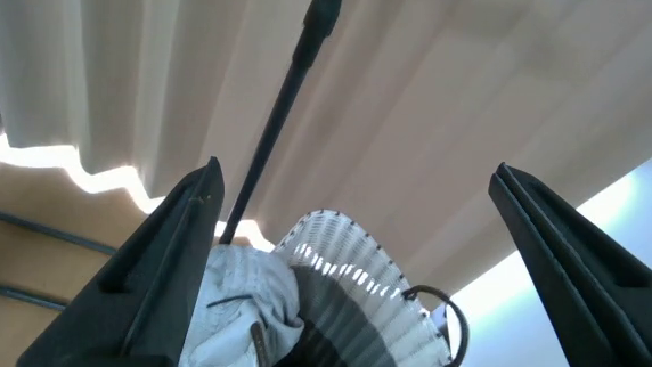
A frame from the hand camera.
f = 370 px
### Tell which is farther away: pixel (635, 9) or pixel (547, 342).
Pixel (547, 342) is the more distant one.

### quick q: pixel (437, 78) under 400 mm from the cam? Answer yes or no.
no

### What is the direct line distance between pixel (260, 72) and pixel (437, 78)? Roughly is fine.
About 373 mm apart.

### Let me check the distance from pixel (451, 83) to pixel (424, 26). Roughly is fine.
About 137 mm.

### What is the depth value of pixel (260, 72)? Roughly is fine.
The depth is 789 mm.

